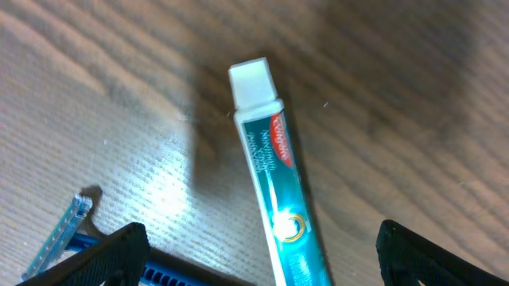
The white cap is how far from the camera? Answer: 10.8 cm
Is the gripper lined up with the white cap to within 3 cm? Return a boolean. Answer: False
